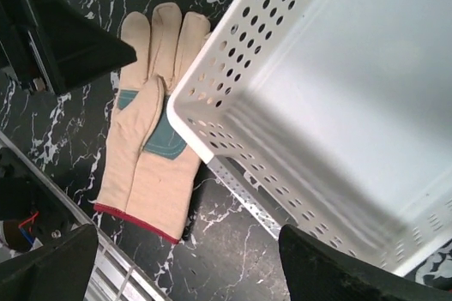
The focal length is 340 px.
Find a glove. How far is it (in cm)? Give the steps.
Pixel: (152, 166)
Edges: (141, 226), (174, 3)
Size in the image = sqrt((174 - 141)^2 + (226 - 3)^2) = 225 px
Real size: about 25.1 cm
Depth = focal length * real size / size in the image = 340 * 25.1 / 225 = 37.9 cm
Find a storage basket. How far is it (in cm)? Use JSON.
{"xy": [322, 101], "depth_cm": 29.5}
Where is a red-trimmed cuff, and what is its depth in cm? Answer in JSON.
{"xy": [100, 208], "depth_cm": 42.2}
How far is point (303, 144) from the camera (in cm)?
30.4
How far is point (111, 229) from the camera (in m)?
0.433
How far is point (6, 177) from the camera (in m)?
0.481
